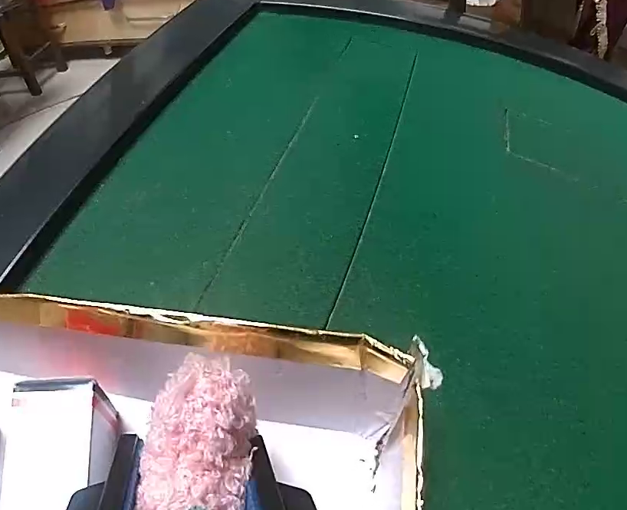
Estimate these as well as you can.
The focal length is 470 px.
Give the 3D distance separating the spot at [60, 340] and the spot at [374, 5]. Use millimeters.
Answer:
around 352 mm
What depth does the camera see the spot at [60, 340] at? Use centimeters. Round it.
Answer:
around 12 cm
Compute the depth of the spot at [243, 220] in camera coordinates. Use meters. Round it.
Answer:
around 0.21 m
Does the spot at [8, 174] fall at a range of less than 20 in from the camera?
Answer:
yes
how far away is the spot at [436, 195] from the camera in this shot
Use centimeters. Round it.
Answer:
around 22 cm
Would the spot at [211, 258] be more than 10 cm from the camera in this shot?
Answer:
yes
